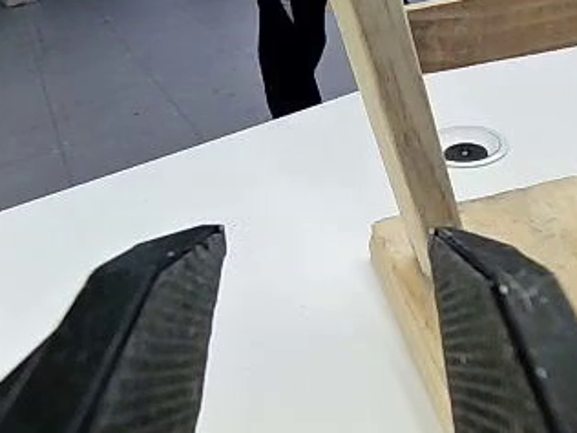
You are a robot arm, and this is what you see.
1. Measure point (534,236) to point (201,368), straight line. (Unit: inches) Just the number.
9.5
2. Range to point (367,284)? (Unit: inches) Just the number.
11.9
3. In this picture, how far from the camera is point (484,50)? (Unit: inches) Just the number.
8.4
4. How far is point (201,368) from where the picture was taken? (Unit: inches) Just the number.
3.6
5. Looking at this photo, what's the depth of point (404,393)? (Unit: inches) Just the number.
9.5
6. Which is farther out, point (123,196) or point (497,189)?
point (123,196)
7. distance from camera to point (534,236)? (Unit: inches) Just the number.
11.2
